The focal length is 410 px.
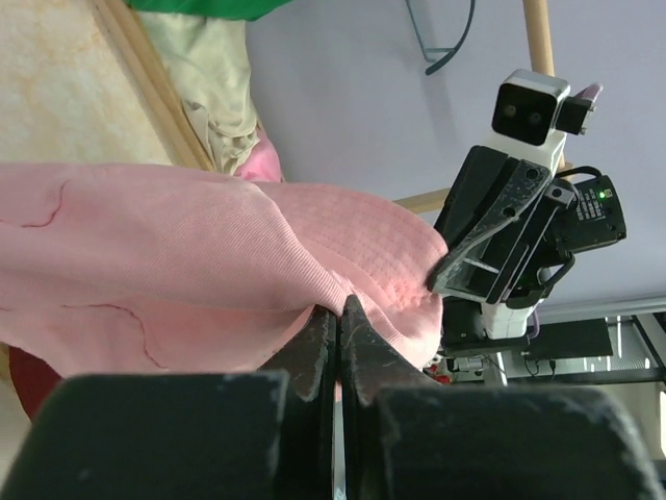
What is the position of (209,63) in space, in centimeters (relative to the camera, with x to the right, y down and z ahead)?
(-21.7, -31.6, 68.1)

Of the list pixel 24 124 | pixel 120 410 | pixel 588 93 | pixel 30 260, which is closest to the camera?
pixel 120 410

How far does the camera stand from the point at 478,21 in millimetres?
703

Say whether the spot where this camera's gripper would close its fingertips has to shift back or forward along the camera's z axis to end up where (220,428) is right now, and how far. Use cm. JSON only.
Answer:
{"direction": "back", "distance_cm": 11.7}

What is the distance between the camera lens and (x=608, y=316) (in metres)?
0.918

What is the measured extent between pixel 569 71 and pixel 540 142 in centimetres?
55.1

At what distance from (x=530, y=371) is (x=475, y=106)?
767 millimetres

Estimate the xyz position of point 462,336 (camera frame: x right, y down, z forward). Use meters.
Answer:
(0.189, 0.131, 0.618)

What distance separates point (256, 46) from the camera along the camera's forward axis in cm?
81.2

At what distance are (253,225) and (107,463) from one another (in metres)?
0.109

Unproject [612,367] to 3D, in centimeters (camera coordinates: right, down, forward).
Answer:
(340.3, 144.4, 499.0)

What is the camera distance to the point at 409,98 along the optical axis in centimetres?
79.7

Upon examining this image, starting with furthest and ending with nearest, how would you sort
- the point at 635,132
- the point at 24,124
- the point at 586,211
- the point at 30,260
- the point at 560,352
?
the point at 560,352
the point at 635,132
the point at 24,124
the point at 586,211
the point at 30,260

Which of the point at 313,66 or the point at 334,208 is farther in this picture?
the point at 313,66

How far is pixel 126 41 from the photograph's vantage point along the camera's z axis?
1.880 feet

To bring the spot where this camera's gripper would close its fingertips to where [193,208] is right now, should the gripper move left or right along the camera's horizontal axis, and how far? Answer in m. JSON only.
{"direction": "left", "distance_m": 0.050}

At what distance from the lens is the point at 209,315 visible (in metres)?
0.157

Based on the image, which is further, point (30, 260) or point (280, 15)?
point (280, 15)

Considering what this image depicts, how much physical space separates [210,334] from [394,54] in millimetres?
740

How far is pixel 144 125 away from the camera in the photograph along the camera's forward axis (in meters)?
0.605

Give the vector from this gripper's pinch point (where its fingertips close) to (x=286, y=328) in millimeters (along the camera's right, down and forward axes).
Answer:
(-20, 10, 2)

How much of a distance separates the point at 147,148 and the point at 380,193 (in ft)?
1.628

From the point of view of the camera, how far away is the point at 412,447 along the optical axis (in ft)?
0.101

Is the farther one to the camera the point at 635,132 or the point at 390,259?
the point at 635,132

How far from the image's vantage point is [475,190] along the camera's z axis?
0.896 ft

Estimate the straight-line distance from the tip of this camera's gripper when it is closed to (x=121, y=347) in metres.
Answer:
0.092

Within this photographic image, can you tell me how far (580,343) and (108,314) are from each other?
1.170m
